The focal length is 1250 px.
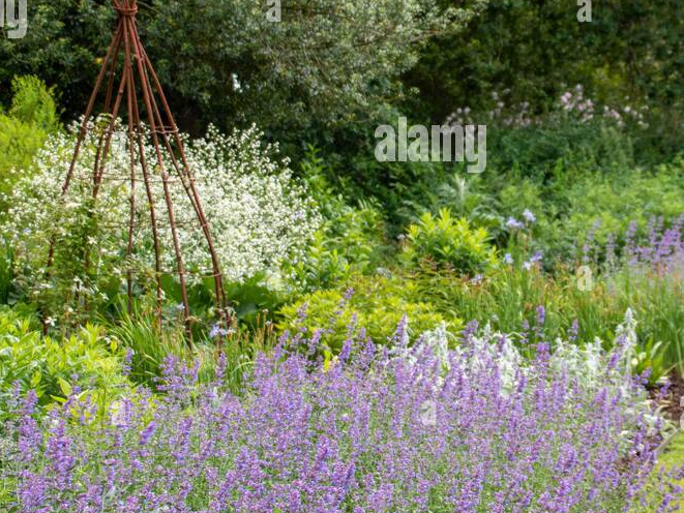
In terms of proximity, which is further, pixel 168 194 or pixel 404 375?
pixel 168 194

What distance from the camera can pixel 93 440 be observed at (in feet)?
13.6

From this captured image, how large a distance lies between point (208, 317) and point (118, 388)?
2193 mm

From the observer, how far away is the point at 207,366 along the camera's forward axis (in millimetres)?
5937

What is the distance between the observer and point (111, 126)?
21.7 feet

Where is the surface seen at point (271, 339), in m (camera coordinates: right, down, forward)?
(-0.35, 0.42, 6.37)

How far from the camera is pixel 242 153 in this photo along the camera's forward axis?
9314 millimetres

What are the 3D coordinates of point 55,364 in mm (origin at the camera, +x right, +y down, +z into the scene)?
(-1131, 425, 5070)

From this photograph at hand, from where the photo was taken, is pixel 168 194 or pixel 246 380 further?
pixel 168 194

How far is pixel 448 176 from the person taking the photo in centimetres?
1148

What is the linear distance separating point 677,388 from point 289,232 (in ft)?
9.96

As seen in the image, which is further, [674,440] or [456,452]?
[674,440]

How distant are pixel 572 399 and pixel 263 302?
7.90 ft

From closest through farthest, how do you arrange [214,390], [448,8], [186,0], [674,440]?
[214,390] → [674,440] → [186,0] → [448,8]

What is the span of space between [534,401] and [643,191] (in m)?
6.01

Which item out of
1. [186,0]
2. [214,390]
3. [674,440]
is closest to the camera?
[214,390]

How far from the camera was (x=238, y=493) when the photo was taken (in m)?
3.99

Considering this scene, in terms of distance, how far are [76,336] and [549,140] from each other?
769 centimetres

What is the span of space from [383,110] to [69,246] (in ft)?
17.4

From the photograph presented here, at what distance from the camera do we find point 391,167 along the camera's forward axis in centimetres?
1171

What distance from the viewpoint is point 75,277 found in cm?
695

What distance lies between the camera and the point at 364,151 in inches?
471

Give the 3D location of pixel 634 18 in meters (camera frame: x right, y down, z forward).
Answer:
(3.40, -2.77, 14.19)
